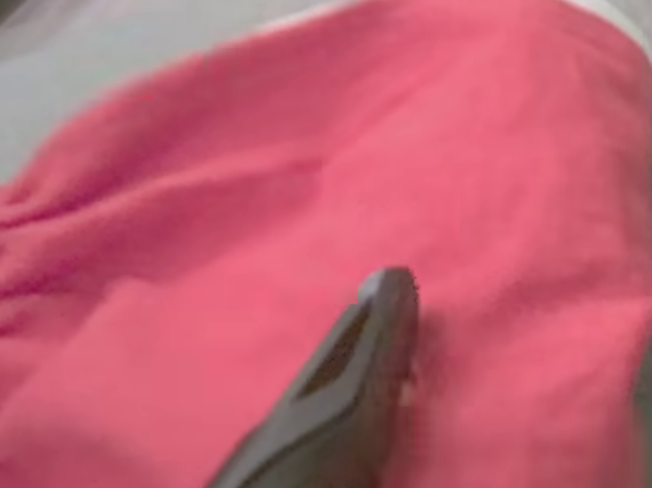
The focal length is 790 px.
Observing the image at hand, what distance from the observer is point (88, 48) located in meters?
0.408

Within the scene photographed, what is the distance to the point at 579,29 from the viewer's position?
0.129 m

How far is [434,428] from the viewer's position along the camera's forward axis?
9.7 centimetres

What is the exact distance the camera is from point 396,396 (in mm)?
98

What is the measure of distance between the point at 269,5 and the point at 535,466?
0.253m

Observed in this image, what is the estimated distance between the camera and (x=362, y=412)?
0.289ft

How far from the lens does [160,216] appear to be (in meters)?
0.152

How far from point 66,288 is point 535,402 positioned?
0.095 meters

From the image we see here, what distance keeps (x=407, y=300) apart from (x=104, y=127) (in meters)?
0.078

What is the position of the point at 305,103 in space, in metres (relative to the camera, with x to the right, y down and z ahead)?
(-0.003, -0.026, 0.150)

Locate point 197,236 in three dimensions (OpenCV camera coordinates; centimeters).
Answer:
(-2.1, -0.2, 15.0)

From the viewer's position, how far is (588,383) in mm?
90

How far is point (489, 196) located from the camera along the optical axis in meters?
0.113

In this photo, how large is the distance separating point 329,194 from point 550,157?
0.135ft

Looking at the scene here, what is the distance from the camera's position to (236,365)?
0.123 metres

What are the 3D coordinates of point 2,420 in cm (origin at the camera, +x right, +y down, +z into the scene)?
(-4.8, 2.7, 14.0)
